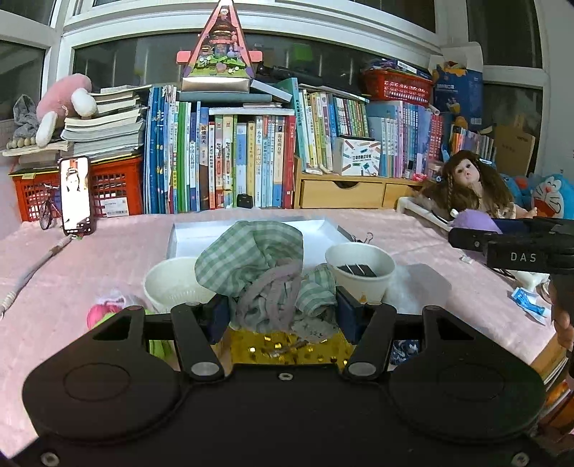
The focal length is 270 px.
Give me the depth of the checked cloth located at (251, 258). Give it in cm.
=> 12.4 cm.
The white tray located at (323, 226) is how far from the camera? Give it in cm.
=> 53.8 cm.
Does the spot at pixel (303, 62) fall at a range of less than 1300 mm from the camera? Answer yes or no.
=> Yes.
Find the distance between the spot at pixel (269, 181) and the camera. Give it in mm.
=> 670 mm.
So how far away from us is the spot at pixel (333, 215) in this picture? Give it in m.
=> 0.640 m.
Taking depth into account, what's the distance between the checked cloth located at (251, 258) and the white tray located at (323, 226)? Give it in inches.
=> 16.7 in.
